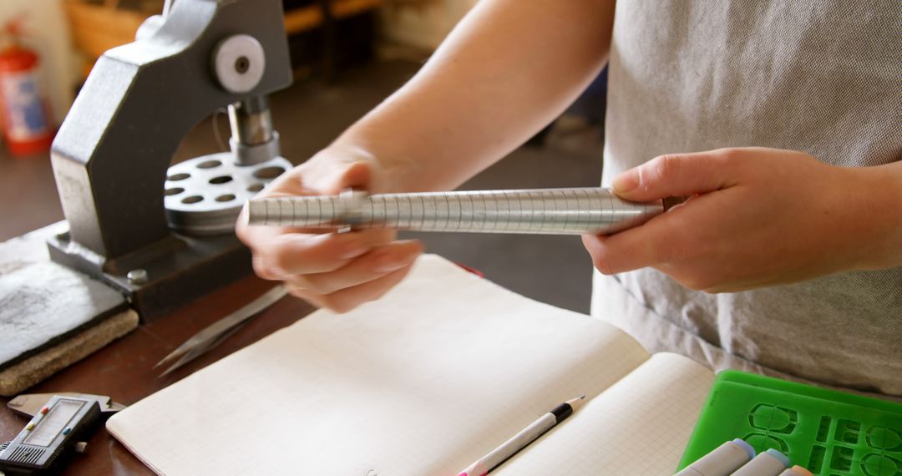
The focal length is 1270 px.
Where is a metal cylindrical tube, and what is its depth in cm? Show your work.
Pixel: (464, 210)
Endpoints: (248, 210), (663, 210)
Apparent size = 663 - 248 = 415 px
Actual size: about 26.5 cm
Depth = focal length * actual size / apparent size = 1270 * 26.5 / 415 = 81.1 cm
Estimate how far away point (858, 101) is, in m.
0.88
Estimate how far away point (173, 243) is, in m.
1.09
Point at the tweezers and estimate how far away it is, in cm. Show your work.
Pixel: (219, 330)
Endpoints: (154, 367), (286, 287)
Apparent size = sqrt((286 - 154)^2 + (367 - 287)^2) = 154 px
Actual size: about 12.3 cm
Depth = focal length * actual size / apparent size = 1270 * 12.3 / 154 = 101.4 cm
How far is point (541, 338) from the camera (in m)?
0.99
